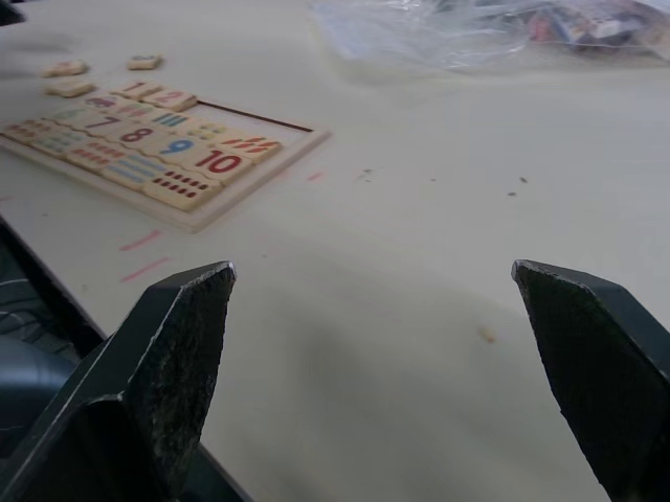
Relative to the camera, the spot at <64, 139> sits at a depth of 26.7 cm.
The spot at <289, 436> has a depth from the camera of 12.2 cm.
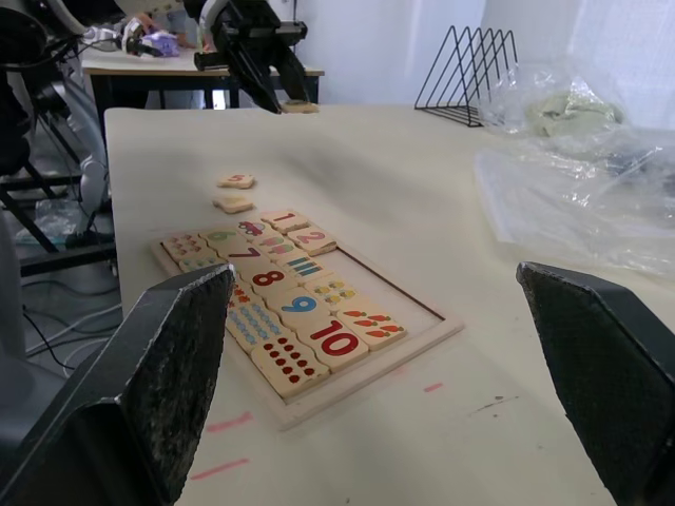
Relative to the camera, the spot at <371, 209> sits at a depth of 40.1 cm.
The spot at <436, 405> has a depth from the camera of 19.5 cm.
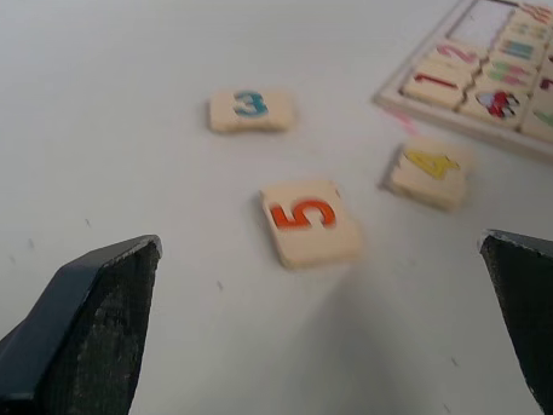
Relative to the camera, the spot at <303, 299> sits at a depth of 14.1 cm.
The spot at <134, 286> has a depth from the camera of 8.8 cm.
